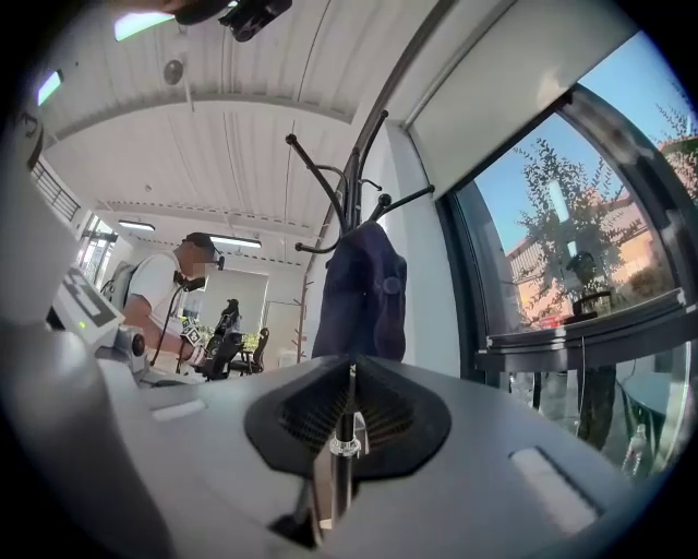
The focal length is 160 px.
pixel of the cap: column 365, row 289
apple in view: nope
